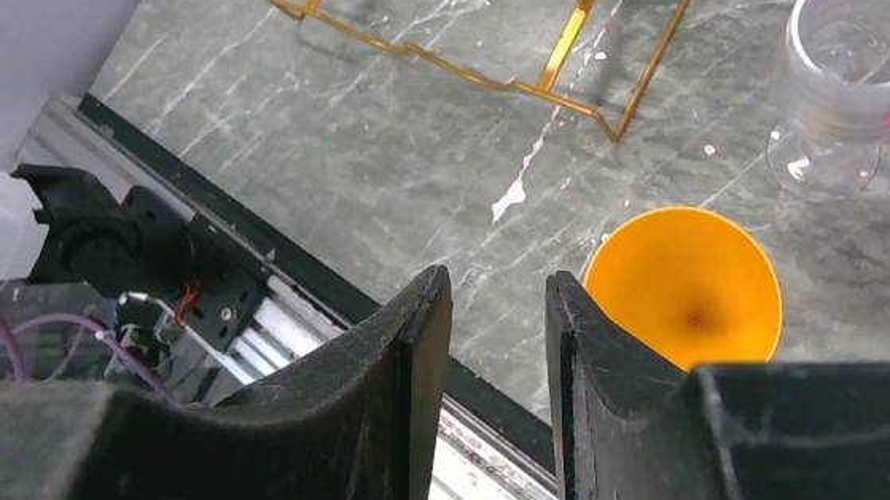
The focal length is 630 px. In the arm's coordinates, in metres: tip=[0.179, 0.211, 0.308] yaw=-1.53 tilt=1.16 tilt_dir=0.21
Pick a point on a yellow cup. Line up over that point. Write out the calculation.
Yellow cup: pixel (680, 277)
Going straight down, the gripper lands at: (655, 326)
Gap right in the image ≈ 0.016 m
Gap up in the image ≈ 0.025 m
Image right, in the arm's axes = (cos(yaw), sin(yaw)) = (cos(-1.53), sin(-1.53)) = (0.041, -0.999)
Image up, in the arm's axes = (-sin(yaw), cos(yaw)) = (0.999, 0.041)
Move = gap right · image right + gap up · image up = 0.016 · (0.041, -0.999) + 0.025 · (0.999, 0.041) = (0.026, -0.015) m
New position = tip + move = (0.179, 0.211) + (0.026, -0.015) = (0.205, 0.196) m
Length of the move = √(0.026² + (-0.015)²) = 0.030 m
Lined up before moving (within 0.02 m)? 0.030 ≥ 0.02, so no
